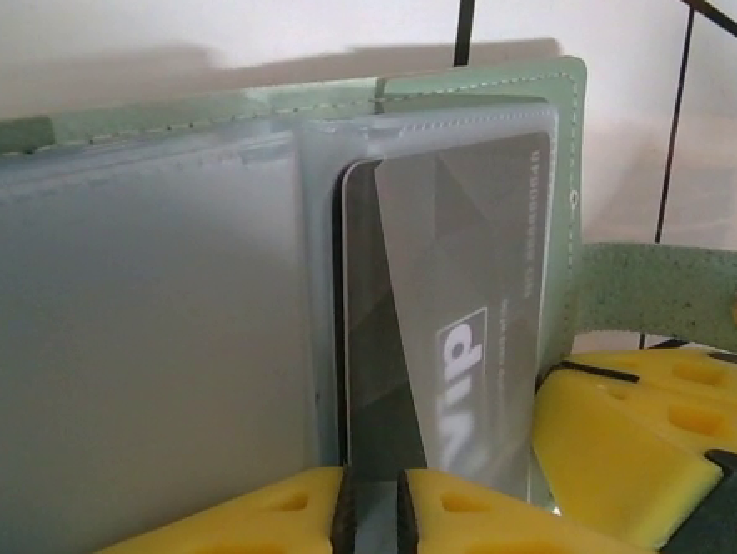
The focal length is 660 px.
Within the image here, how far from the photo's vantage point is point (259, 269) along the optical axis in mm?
77

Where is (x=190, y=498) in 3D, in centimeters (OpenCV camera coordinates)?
(-2.1, 2.6, 7.8)

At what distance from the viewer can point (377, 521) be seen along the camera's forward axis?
9.9 centimetres

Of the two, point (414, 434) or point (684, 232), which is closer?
point (414, 434)

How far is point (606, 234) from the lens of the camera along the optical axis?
0.161m

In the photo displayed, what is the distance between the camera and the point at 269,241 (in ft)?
0.254

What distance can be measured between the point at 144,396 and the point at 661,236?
16.0 cm

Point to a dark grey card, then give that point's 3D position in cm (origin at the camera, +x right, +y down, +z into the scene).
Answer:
[466, 291], at (1.5, 0.2, 10.4)

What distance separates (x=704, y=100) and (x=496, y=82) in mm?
116

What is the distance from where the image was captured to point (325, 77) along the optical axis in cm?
8.9

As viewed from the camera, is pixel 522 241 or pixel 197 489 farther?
pixel 522 241

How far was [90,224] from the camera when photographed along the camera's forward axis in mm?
63

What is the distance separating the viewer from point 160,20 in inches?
2.80

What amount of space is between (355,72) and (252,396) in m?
0.047

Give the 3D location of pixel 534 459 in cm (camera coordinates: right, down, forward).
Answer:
(3.5, 3.8, 14.0)

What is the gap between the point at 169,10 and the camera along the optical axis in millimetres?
72

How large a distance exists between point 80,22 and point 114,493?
49 millimetres

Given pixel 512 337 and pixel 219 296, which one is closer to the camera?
pixel 219 296
